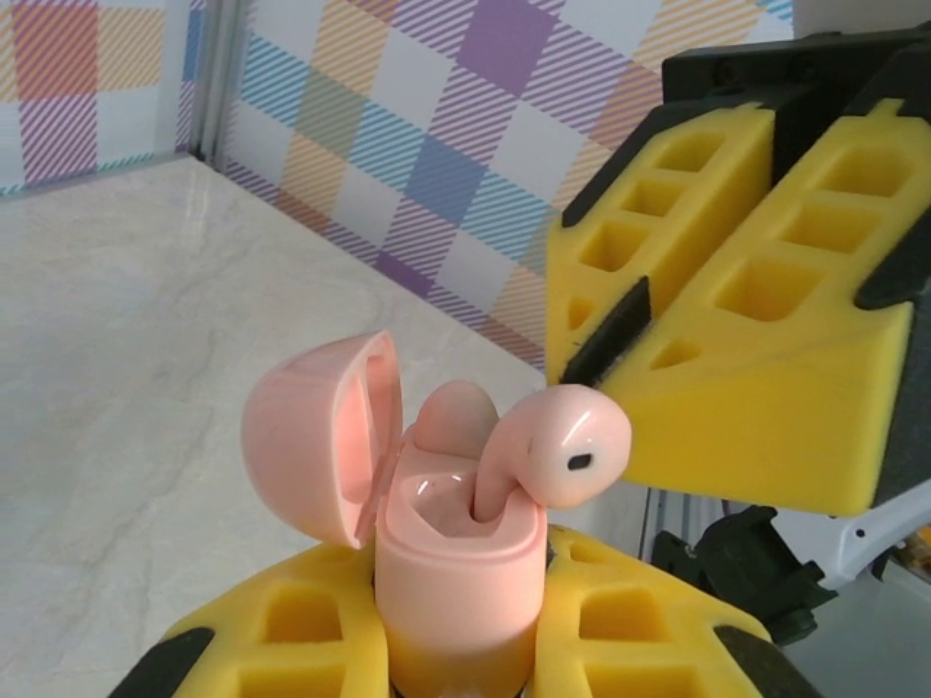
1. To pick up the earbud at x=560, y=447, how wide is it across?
approximately 19 mm
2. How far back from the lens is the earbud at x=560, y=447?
approximately 65 mm
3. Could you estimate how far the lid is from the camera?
approximately 62 mm
